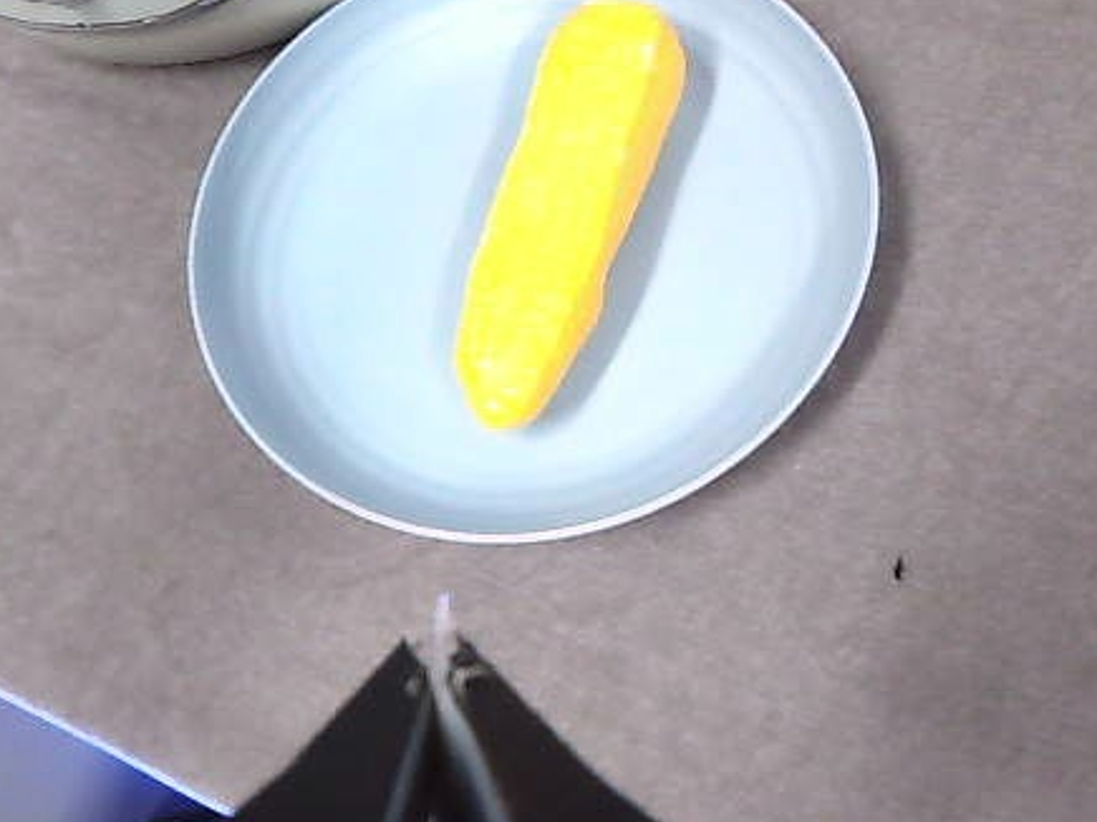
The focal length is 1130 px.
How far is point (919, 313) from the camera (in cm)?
31.7
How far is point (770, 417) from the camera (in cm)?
29.7
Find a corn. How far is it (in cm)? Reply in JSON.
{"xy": [568, 210], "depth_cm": 31.0}
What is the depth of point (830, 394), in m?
0.314
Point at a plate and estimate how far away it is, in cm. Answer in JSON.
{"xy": [313, 271], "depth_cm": 36.0}
